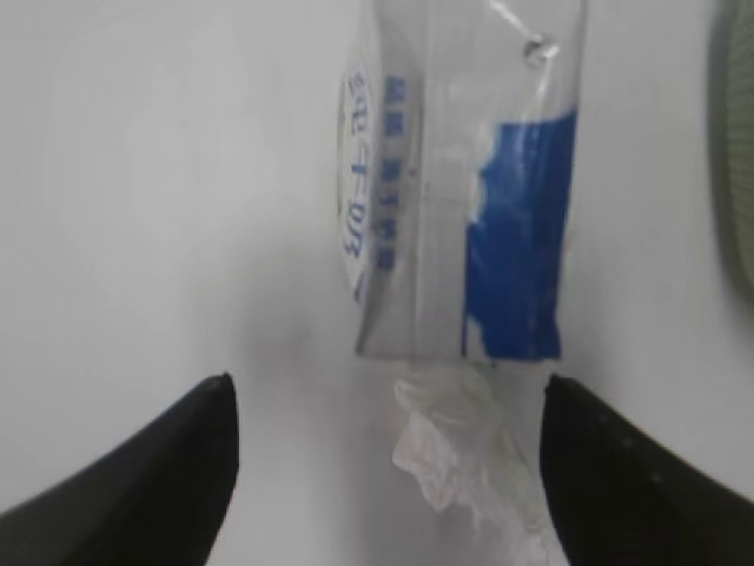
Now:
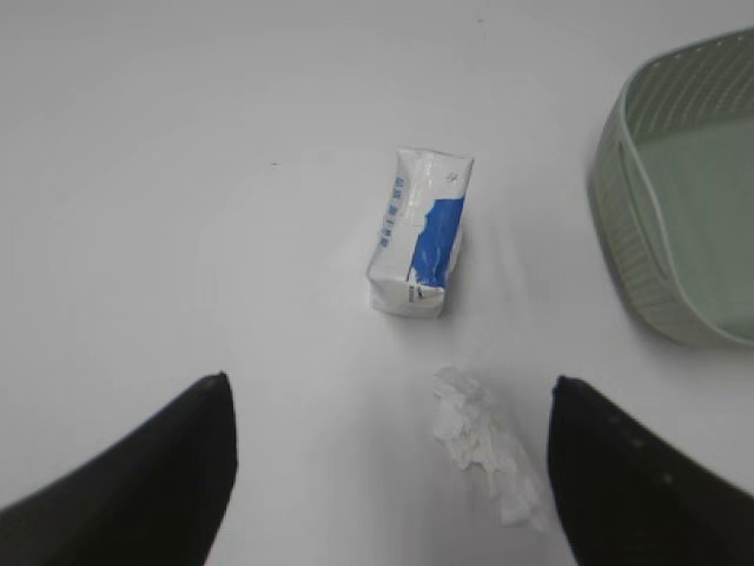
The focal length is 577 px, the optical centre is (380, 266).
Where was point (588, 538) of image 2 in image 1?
on the gripper
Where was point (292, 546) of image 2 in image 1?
out of view
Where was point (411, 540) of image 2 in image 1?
out of view
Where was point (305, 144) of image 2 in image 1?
out of view
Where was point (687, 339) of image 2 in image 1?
out of view
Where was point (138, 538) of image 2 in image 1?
on the gripper
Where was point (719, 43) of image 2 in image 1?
out of view
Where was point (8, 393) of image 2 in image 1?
out of view
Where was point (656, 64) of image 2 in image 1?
out of view
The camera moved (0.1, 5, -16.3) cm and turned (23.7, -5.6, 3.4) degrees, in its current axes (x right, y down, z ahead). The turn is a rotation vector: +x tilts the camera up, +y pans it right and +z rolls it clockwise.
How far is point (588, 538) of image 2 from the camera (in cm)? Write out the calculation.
Same point in image 1: it moves with the camera, so can't triangulate
Estimated depth ≈ 10.0 cm
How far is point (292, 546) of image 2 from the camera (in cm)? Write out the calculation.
Same point in image 1: out of view, so can't triangulate
Estimated depth ≈ 32.5 cm
